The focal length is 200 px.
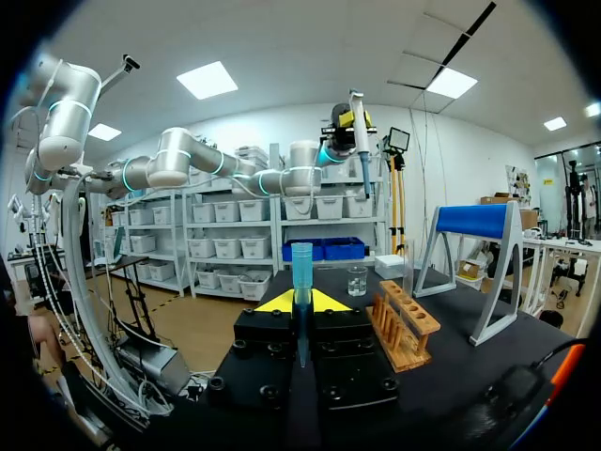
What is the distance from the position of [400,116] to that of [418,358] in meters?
3.146

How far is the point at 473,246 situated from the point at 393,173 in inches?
87.28

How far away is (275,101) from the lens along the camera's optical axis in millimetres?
2440

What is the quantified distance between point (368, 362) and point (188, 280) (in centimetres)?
289.9

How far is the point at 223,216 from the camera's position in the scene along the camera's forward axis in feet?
7.066

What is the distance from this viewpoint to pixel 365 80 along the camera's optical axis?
1931mm

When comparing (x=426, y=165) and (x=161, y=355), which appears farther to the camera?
(x=426, y=165)

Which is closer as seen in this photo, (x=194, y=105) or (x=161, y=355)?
(x=161, y=355)

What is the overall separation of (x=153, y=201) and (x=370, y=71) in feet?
12.368

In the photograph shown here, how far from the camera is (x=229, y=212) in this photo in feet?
7.013

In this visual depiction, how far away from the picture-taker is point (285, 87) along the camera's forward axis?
7.008ft

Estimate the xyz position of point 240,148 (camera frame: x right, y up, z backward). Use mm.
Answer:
(-724, 804, -2073)

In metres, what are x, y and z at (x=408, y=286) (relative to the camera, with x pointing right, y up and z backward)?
(0.194, -0.124, -0.317)

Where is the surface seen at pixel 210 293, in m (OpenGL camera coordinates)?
(-1.157, -0.912, -2.130)

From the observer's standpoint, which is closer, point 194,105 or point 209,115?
point 194,105

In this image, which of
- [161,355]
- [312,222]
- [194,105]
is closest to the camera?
[161,355]

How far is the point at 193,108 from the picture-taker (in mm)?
2258

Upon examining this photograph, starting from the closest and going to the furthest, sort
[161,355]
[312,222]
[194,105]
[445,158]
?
[161,355] → [312,222] → [194,105] → [445,158]

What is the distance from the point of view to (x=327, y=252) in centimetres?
196.7

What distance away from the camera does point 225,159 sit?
719 mm

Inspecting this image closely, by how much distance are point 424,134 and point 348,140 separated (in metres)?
2.886

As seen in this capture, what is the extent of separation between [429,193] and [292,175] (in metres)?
2.659

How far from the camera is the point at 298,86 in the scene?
2131mm
